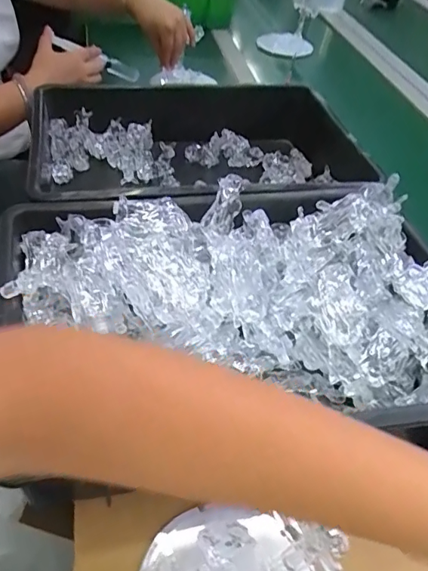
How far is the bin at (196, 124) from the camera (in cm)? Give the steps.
Opposite edges: (26, 173), (379, 169)
Real size ~ 46.0 cm
Size in pixels = sqrt((379 - 26)**2 + (173 - 169)**2) = 353 px
Focal length ~ 470 px
Depth = focal length * real size / size in pixels = 470 * 46.0 / 353 = 61.2 cm
